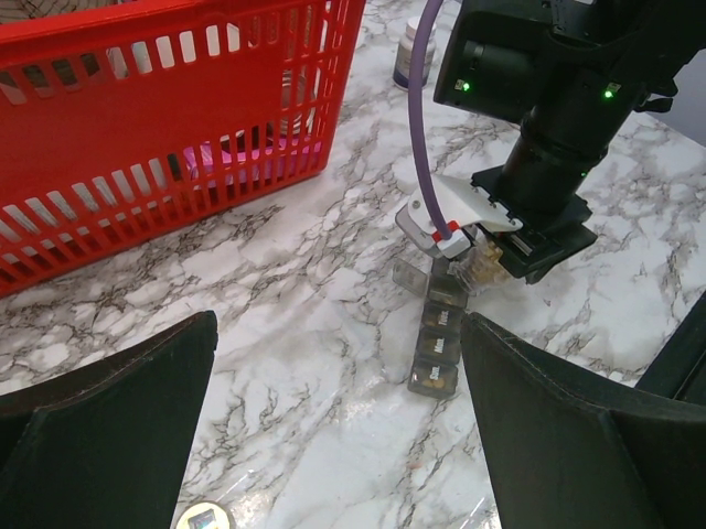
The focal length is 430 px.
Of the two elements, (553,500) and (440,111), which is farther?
(440,111)

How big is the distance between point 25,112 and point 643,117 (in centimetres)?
76.1

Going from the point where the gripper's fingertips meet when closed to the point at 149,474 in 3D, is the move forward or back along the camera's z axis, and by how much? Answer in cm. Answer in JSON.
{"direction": "back", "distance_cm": 4.8}

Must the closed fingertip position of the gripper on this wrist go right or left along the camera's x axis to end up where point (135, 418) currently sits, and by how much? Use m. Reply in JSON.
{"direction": "left", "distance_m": 0.042}

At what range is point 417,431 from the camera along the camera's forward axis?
0.364 meters

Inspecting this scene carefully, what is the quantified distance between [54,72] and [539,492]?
0.323 meters

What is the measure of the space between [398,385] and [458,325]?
0.077 m

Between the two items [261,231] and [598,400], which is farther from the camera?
[261,231]

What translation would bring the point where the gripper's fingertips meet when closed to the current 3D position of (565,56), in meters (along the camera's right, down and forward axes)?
(0.126, -0.141, 0.096)

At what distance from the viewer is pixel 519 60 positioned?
0.846ft

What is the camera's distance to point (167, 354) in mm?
111

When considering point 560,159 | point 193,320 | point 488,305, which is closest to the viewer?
point 193,320

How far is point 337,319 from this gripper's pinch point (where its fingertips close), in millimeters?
267

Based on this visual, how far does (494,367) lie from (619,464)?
0.178 feet

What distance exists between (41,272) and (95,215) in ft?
0.259

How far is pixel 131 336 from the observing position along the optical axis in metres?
0.385

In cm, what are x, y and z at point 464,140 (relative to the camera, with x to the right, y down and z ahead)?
(14.6, -17.3, 57.8)

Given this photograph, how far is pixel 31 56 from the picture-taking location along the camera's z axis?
24.2cm

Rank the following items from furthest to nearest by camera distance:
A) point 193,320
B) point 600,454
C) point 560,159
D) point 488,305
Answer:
point 488,305, point 560,159, point 193,320, point 600,454

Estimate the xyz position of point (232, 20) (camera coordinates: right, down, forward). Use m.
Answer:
(-0.085, -0.171, 0.293)

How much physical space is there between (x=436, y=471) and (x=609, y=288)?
280mm

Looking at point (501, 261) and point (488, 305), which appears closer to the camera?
point (501, 261)

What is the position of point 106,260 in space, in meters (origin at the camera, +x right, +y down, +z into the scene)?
(-0.248, -0.009, 0.425)

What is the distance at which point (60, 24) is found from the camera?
0.782 ft

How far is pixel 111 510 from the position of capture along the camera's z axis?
86 mm

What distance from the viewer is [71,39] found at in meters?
0.245

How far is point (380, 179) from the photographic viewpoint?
0.523 meters
